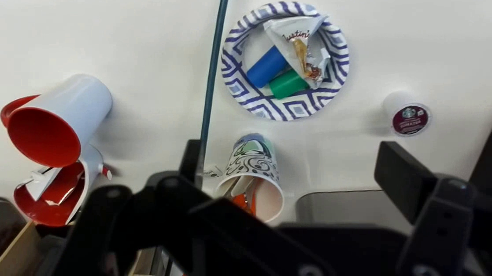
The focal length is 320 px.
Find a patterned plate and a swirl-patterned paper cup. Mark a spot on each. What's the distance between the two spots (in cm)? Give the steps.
Patterned plate: pixel (298, 106), depth ≈ 41.8 cm
Swirl-patterned paper cup: pixel (252, 162), depth ≈ 40.2 cm
Offset in the image plane ≈ 9.4 cm
Depth offset = 41.8 − 40.2 = 1.6 cm
Straight-line distance = √(offset in the image plane² + depth offset²) = √(9.4² + 1.6²) = 9.5 cm
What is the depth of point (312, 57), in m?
0.36
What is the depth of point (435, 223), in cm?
8.8
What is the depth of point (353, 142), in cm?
46.9
